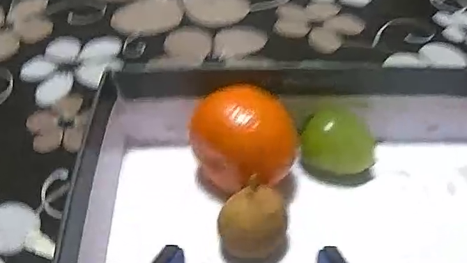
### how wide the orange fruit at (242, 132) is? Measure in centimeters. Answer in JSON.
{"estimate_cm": 3.8}

